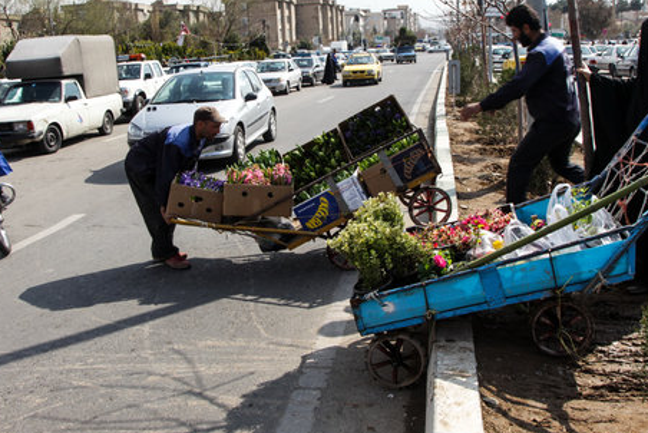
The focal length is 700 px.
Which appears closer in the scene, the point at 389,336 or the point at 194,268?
the point at 389,336

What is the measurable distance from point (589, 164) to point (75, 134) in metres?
13.9

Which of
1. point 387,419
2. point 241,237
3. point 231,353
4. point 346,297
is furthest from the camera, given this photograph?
point 241,237

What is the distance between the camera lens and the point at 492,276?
13.6ft

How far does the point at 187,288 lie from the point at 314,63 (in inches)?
1304

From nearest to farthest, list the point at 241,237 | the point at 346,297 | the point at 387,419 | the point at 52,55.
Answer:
the point at 387,419 → the point at 346,297 → the point at 241,237 → the point at 52,55

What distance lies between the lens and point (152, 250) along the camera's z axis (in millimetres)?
6968

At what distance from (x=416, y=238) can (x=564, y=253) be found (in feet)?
2.97

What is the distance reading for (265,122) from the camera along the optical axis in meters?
15.0

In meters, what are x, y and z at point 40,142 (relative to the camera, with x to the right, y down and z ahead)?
(-6.40, -1.67, 15.76)

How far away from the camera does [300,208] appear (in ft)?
21.4

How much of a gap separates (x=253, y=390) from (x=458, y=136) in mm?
10674

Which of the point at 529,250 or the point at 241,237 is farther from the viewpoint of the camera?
the point at 241,237

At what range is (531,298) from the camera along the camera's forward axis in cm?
423

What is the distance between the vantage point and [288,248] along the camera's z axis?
6530 mm

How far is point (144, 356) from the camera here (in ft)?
16.3

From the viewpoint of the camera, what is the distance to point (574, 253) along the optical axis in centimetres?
416

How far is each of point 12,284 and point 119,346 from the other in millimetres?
2080

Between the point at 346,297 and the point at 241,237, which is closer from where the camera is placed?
the point at 346,297

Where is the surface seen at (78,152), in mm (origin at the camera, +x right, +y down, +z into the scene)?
(-5462, -1418, 15501)

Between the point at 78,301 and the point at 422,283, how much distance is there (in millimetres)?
3345

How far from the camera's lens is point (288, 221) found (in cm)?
668

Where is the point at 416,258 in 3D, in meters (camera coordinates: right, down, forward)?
(0.58, 0.26, 4.39)
